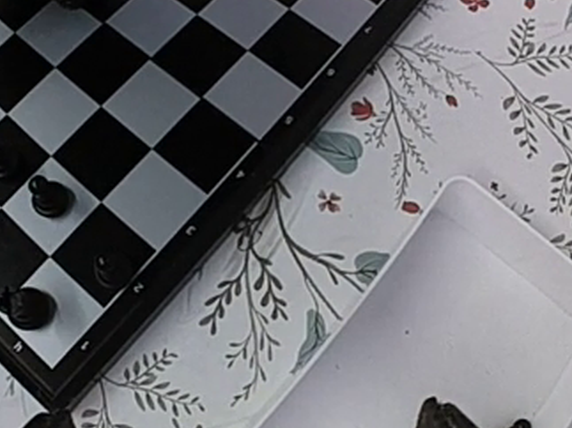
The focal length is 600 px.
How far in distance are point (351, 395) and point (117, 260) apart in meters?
0.11

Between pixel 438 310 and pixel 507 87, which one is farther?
pixel 507 87

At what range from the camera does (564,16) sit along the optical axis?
1.031 ft

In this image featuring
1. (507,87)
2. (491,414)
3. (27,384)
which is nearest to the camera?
(27,384)

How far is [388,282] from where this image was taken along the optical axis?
262 millimetres

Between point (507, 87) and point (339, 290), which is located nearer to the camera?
point (339, 290)

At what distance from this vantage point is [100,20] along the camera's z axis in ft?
0.88

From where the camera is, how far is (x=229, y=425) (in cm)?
23.8

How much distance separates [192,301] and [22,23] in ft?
0.51

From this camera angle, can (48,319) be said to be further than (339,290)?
No

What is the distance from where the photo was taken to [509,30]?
1.006ft

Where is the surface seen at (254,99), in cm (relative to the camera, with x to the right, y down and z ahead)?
(-1.4, -5.0, 26.3)

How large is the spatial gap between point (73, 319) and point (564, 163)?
242mm

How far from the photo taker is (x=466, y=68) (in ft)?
0.97

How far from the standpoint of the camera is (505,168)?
28.2 centimetres

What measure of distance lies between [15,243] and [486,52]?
24.9 centimetres

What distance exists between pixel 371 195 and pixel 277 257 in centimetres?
5.1

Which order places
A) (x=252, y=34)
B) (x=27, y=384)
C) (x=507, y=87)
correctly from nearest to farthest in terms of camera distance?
(x=27, y=384)
(x=252, y=34)
(x=507, y=87)

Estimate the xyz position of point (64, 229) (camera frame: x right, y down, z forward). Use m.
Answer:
(-0.091, 0.008, 0.238)

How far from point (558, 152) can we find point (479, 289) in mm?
86

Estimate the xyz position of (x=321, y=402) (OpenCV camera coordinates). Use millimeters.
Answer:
(15, 78, 244)

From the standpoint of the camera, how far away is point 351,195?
27.1cm

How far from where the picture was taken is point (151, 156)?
25.1 centimetres
